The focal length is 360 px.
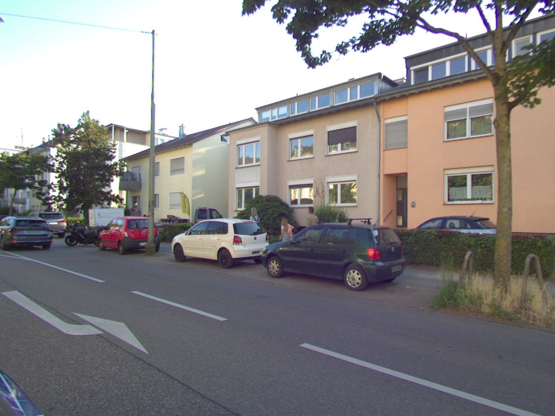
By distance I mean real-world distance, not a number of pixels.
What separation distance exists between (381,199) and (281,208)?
6091mm

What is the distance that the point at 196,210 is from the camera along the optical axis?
32.4 metres

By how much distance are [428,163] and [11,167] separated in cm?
3407

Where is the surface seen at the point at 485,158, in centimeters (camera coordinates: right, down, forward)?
(938, -217, 1582)

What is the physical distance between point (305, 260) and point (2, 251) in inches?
567

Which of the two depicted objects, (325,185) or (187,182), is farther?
(187,182)

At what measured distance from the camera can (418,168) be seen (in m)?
17.9

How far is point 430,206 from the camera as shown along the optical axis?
57.2 ft

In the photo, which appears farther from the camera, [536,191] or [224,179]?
[224,179]

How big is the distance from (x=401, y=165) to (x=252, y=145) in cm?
1316

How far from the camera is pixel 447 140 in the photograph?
17.0m

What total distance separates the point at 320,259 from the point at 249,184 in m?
17.8

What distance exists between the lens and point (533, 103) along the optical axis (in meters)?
5.73

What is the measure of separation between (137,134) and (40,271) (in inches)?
1652

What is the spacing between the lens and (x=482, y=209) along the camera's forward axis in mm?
15814

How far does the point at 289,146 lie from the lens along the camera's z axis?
24.4m

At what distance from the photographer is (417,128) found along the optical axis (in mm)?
18022

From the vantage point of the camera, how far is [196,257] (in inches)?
465

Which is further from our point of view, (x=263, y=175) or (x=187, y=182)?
(x=187, y=182)

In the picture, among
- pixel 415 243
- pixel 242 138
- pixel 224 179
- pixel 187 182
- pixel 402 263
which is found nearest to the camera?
pixel 402 263

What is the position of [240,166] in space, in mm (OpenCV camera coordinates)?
(-2648, -2958, 26424)

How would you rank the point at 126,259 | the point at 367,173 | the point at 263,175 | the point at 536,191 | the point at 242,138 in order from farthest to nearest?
the point at 242,138, the point at 263,175, the point at 367,173, the point at 536,191, the point at 126,259

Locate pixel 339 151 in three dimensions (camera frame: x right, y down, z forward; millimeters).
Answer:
(3774, -3306, 21564)
